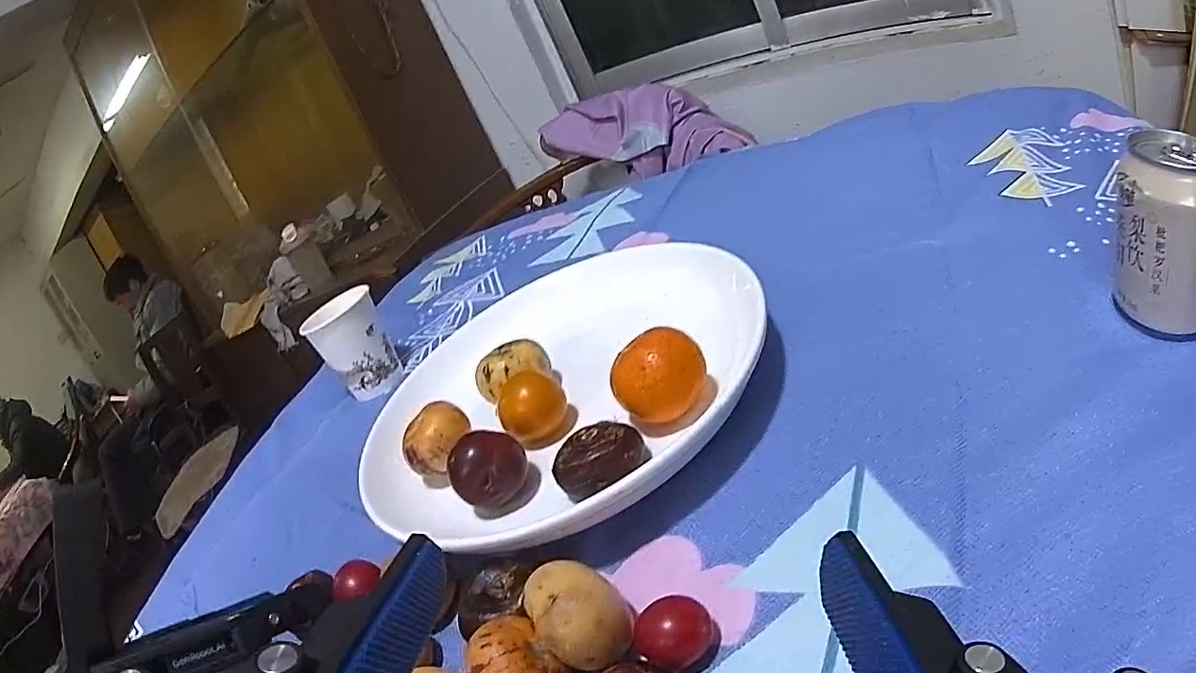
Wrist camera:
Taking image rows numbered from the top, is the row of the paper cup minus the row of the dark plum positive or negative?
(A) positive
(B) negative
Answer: (B)
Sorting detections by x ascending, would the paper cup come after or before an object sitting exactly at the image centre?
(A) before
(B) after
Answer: (A)
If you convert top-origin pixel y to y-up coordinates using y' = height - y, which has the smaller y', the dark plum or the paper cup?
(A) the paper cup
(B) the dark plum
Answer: (B)
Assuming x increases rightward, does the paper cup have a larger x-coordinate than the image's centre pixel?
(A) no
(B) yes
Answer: (A)
